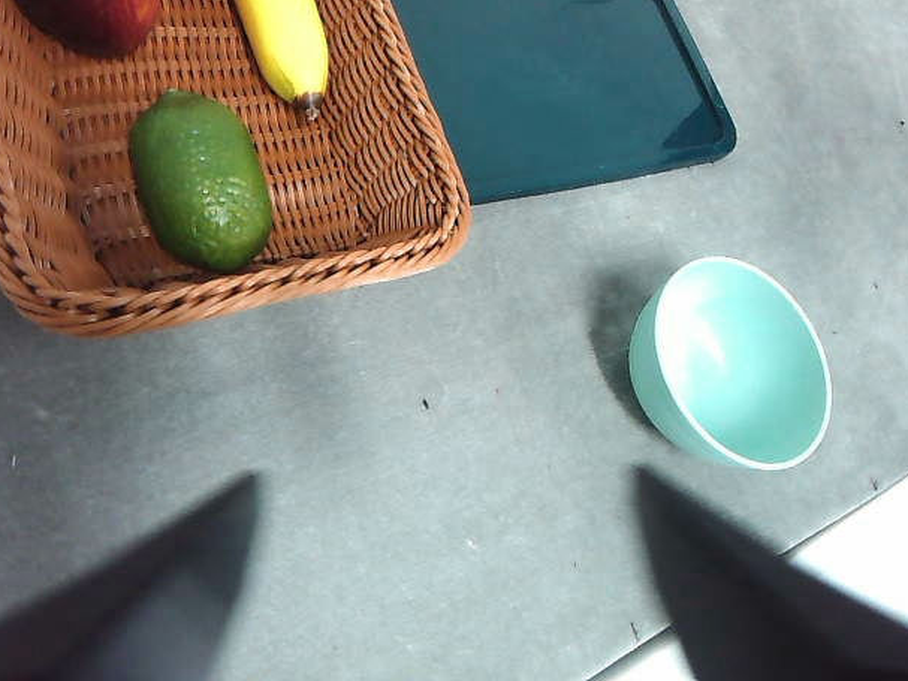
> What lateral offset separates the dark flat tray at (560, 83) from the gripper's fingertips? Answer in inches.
2.9in to the right
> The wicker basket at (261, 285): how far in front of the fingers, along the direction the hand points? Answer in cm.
around 15.7cm
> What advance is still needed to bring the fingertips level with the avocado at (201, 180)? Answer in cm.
around 17.4cm
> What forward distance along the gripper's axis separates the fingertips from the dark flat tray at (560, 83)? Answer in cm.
around 38.8cm
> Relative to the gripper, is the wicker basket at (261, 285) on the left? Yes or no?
yes
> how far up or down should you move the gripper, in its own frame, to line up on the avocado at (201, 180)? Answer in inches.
1.1in up
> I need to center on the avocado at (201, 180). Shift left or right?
left
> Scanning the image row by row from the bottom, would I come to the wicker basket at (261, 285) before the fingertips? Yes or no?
no
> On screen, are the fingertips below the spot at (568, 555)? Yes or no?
no
